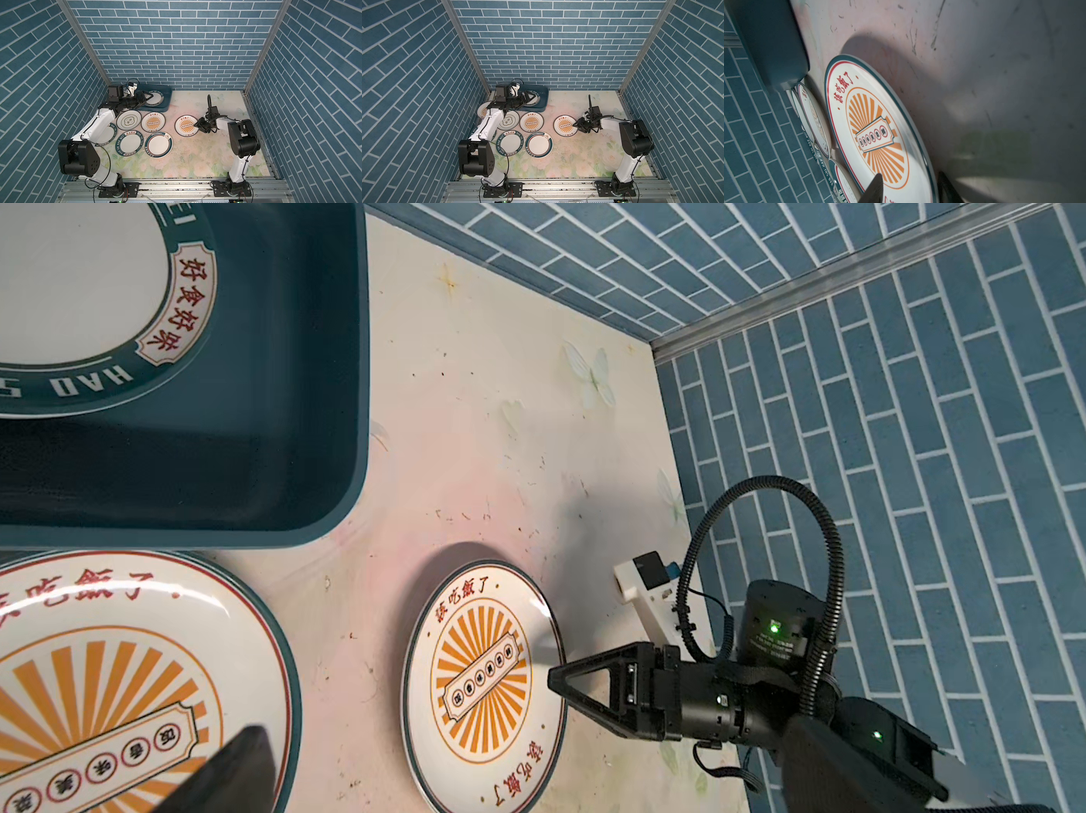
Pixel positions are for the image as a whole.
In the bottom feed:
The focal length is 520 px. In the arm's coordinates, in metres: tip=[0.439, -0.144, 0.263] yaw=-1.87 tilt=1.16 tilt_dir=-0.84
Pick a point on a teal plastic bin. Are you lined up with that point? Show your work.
Teal plastic bin: at (300, 324)
Going straight down, the gripper lands at: (108, 729)
Offset right in the picture ~ 0.040 m
Offset up in the picture ~ 0.225 m
Picture right, in the arm's axes = (cos(yaw), sin(yaw)) = (cos(-1.87), sin(-1.87)) = (-0.295, -0.956)
Picture up, in the arm's axes = (-sin(yaw), cos(yaw)) = (0.956, -0.295)
Move = offset right * picture right + offset up * picture up = 0.040 * (-0.295, -0.956) + 0.225 * (0.956, -0.295) = (0.203, -0.105) m
Target = tip + move = (0.439, -0.144) + (0.203, -0.105) = (0.642, -0.249) m
Length of the move = sqrt(0.203**2 + (-0.105)**2) = 0.229 m
Lined up (within 0.02 m)? 0.229 >= 0.02, so no
